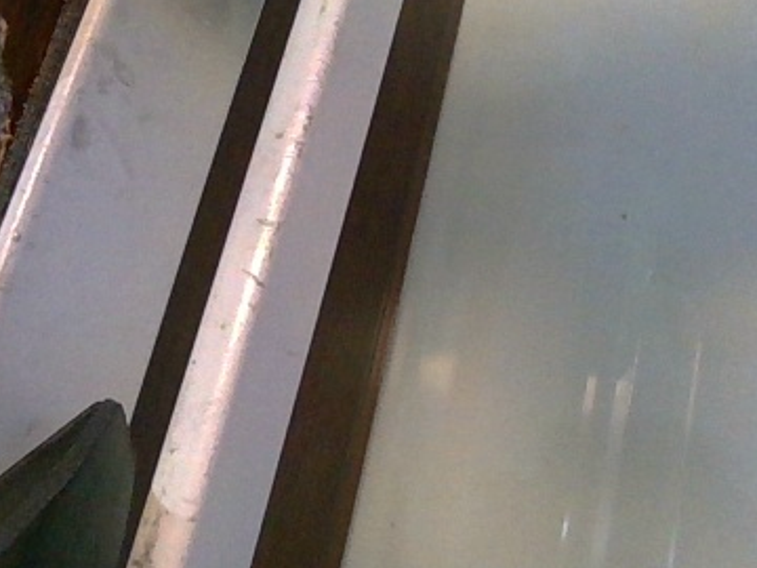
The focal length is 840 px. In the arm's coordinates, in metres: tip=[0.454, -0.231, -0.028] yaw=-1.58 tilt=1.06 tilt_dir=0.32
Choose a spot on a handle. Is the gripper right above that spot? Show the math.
Handle: at (280, 209)
Spot straight below the gripper: (686, 562)
Offset right in the picture ≈ -0.013 m
Offset up in the picture ≈ 0.024 m
Picture right, in the arm's axes = (cos(yaw), sin(yaw)) = (cos(-1.58), sin(-1.58)) = (-0.009, -1.000)
Picture up, in the arm's axes = (-sin(yaw), cos(yaw)) = (1.000, -0.009)
Move = offset right × picture right + offset up × picture up = -0.013 × (-0.009, -1.000) + 0.024 × (1.000, -0.009) = (0.024, 0.013) m
New position = tip + move = (0.454, -0.231) + (0.024, 0.013) = (0.478, -0.218) m
Length of the move = √(0.024² + 0.013²) = 0.027 m
Lined up (within 0.02 m)? 0.027 ≥ 0.02, so no
